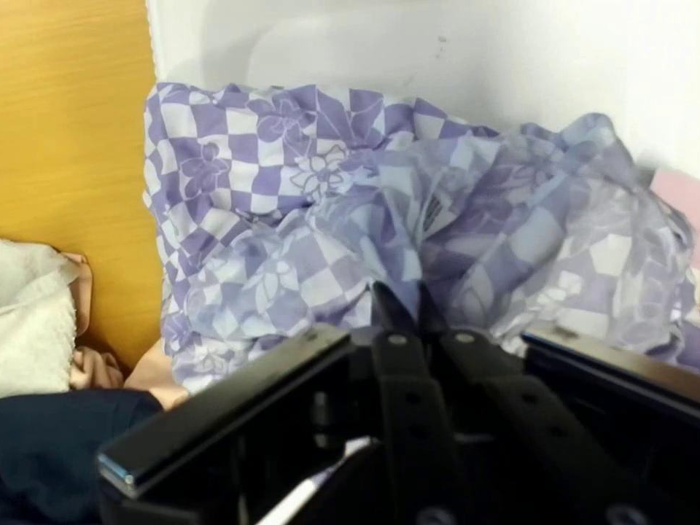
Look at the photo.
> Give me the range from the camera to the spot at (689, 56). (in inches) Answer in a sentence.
It's 9.7 inches away.
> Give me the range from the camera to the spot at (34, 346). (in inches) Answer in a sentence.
It's 15.0 inches away.
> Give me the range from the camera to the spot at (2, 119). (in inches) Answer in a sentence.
It's 16.0 inches away.
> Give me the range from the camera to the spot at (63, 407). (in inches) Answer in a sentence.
It's 14.7 inches away.
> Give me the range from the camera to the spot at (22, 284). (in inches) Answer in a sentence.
It's 16.2 inches away.
